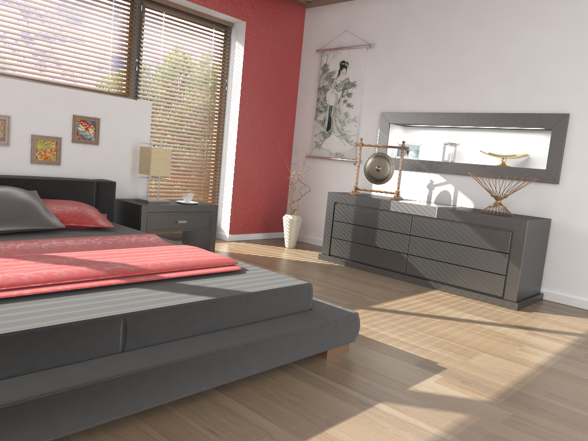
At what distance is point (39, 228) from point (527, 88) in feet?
11.5

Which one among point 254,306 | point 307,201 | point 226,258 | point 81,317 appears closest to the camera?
point 81,317

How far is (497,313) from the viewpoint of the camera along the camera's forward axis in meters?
3.28

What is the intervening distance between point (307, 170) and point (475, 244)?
73.6 inches

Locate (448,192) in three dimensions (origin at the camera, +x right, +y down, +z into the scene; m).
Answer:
(1.31, -0.24, 4.31)

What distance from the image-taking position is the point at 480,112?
411 centimetres

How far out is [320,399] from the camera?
6.03 feet

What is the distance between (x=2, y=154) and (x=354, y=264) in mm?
2722

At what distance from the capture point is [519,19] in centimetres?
389

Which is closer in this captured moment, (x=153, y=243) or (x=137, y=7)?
(x=153, y=243)

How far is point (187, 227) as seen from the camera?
401 centimetres

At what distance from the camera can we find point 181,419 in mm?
1609

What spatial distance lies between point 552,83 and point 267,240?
2.95m

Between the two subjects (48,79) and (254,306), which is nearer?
(254,306)

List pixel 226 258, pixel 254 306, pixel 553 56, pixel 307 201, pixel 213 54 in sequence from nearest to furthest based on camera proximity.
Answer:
1. pixel 254 306
2. pixel 226 258
3. pixel 553 56
4. pixel 213 54
5. pixel 307 201

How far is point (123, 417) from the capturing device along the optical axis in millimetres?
1492

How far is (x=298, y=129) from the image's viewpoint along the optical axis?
5.45m

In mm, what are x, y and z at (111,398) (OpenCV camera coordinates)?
(-516, 505, 1442)

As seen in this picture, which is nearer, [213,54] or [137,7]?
[137,7]

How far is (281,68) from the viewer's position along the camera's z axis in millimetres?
5220

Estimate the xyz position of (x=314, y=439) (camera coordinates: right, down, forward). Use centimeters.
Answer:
(6, 67, 157)

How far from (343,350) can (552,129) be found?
8.29 feet

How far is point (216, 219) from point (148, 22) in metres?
1.75
